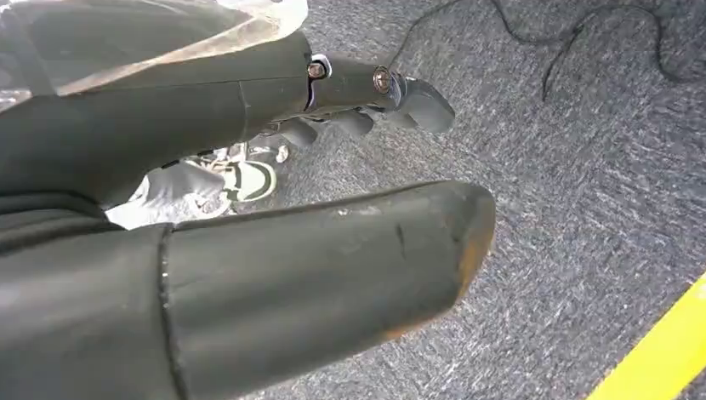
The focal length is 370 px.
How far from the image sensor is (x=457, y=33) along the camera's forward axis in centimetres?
80.5

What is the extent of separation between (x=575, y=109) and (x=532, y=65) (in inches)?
4.86

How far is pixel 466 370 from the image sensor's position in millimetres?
627

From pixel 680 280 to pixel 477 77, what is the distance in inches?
19.15

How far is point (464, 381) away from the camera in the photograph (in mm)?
624

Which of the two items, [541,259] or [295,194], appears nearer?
[541,259]

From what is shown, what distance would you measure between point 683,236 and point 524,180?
231mm

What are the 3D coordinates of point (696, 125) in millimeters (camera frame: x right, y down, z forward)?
(488, -106, 504)

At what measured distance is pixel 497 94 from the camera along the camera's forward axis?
710 mm

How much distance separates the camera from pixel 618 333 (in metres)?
0.510

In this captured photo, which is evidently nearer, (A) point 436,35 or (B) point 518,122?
(B) point 518,122

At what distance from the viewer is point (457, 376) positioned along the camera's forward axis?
2.077 ft

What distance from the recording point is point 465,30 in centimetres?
79.3

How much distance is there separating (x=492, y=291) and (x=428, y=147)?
325 mm

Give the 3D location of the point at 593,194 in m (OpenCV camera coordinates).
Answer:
(0.381, -0.009, 0.566)

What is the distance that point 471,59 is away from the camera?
0.766m

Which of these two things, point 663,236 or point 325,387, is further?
point 325,387

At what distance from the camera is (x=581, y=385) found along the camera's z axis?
522mm

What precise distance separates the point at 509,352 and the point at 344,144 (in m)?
0.597

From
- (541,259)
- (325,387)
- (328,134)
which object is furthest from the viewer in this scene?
(328,134)

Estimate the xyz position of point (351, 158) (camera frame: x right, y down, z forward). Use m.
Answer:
(-0.003, -0.103, 0.915)

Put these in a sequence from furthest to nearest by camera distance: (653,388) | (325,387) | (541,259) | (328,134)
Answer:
(328,134) > (325,387) > (541,259) > (653,388)

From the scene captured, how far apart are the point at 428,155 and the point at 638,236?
0.396 metres
